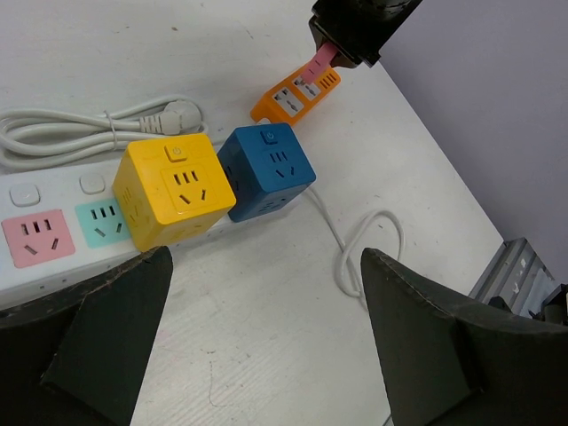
<question>Report the depth value at the white power strip.</question>
<answer>Approx. 22.6 centimeters.</answer>
<question>Work out how far left or right the white power strip is from the claw.</question>
<answer>Left 14.7 centimeters.</answer>
